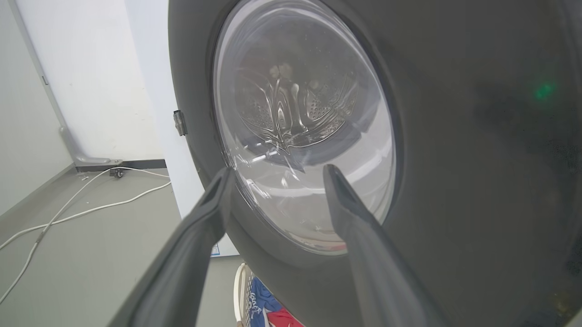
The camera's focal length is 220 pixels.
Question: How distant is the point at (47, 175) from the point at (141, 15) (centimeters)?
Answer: Straight line: 101.5 cm.

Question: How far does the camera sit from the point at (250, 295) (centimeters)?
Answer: That's 49.7 cm.

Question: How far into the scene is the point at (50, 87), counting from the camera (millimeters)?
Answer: The depth is 887 mm.

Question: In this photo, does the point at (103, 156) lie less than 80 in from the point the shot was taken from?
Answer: Yes.

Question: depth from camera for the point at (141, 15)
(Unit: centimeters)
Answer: 35.2 cm.

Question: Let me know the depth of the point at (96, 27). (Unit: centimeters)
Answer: 80.2 cm.

